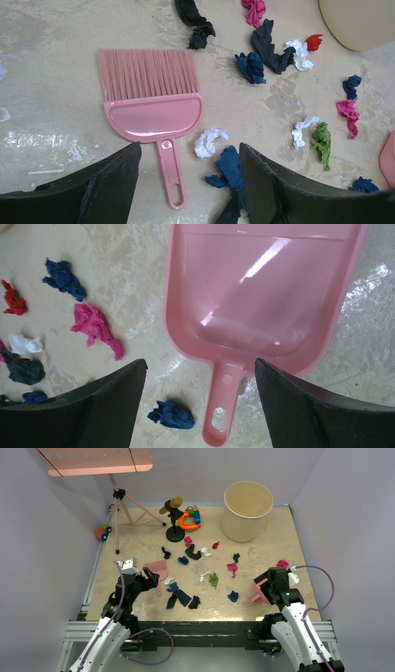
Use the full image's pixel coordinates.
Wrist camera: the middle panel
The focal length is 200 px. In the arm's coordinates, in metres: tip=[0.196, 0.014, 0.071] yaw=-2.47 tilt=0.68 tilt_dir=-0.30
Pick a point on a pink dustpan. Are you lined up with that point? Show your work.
Pink dustpan: pixel (261, 294)
Spot straight below the gripper: (221, 353)
Error right in the image: about 0.031 m
Error up in the image: about 0.056 m
Image right, in the arm's axes = (cos(yaw), sin(yaw)) = (cos(-2.47), sin(-2.47)) = (-0.783, -0.622)
Image up, in the arm's axes = (-sin(yaw), cos(yaw)) = (0.622, -0.783)
Move = error right * image right + error up * image up = 0.031 * (-0.783, -0.622) + 0.056 * (0.622, -0.783) = (0.011, -0.063) m
New position = tip + move = (0.196, 0.014) + (0.011, -0.063) = (0.207, -0.049) m
Length of the move = sqrt(0.011^2 + (-0.063)^2) = 0.064 m
Lined up (within 0.02 m)? 0.064 >= 0.02, so no
